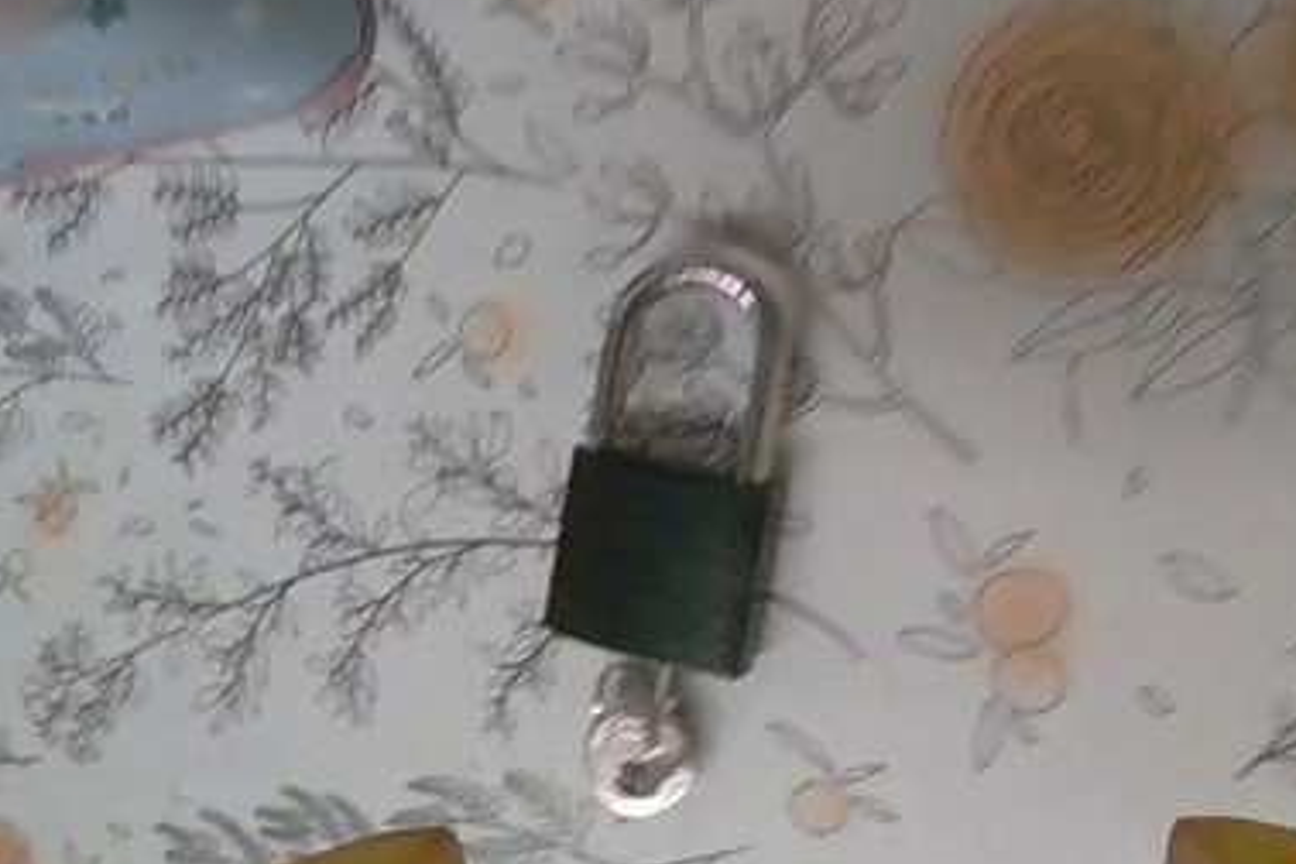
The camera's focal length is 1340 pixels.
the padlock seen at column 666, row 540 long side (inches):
2
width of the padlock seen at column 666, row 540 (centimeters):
3
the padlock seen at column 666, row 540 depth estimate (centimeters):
19
